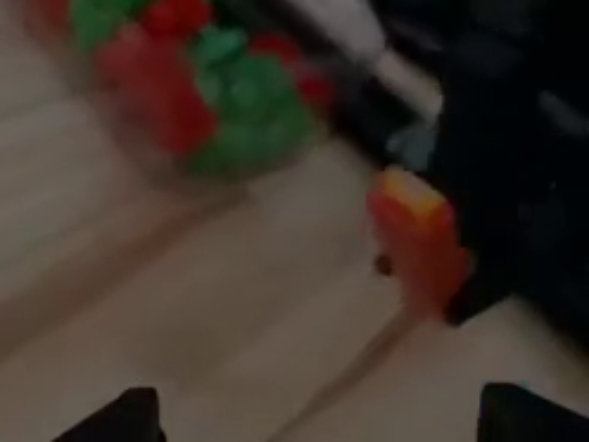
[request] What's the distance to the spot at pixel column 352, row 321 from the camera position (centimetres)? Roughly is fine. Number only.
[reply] 48
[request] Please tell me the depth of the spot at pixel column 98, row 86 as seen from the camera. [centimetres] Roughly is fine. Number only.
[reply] 53
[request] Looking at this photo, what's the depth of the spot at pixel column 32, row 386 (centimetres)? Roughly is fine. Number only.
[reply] 36
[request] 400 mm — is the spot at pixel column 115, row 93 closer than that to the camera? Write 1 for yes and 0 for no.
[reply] 0
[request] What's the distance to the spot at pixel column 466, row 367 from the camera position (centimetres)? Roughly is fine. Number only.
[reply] 49
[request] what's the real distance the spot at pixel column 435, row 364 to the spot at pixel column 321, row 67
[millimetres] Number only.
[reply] 223
